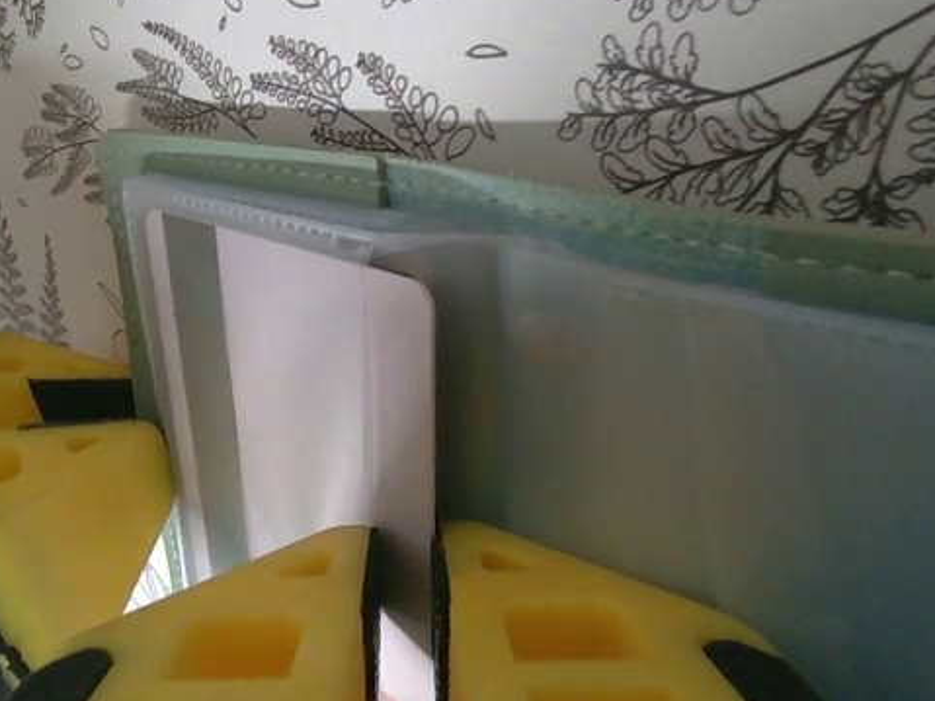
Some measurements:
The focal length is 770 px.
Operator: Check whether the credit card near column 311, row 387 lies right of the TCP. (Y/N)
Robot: N.
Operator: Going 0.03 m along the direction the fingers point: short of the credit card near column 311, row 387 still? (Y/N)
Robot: N.
